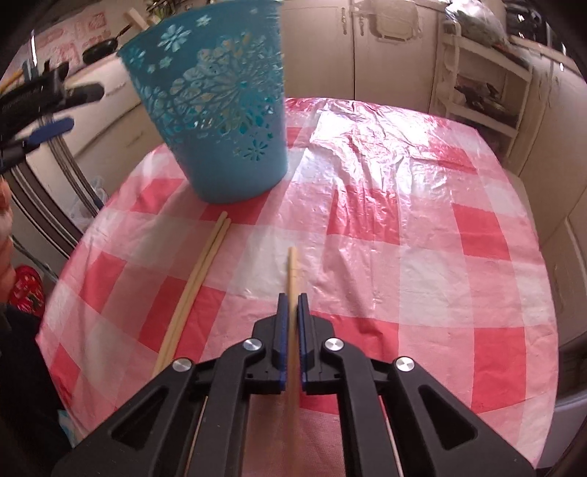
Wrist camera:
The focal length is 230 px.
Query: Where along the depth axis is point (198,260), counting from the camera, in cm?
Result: Its depth is about 15.6 cm.
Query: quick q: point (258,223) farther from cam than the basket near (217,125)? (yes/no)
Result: yes
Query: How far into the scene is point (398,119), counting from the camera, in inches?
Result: Its depth is about 10.2 in.
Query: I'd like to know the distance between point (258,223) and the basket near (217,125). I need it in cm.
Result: About 8.0 cm, straight-line.
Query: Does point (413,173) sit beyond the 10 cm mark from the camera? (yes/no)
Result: yes
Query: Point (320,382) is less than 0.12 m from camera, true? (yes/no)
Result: yes
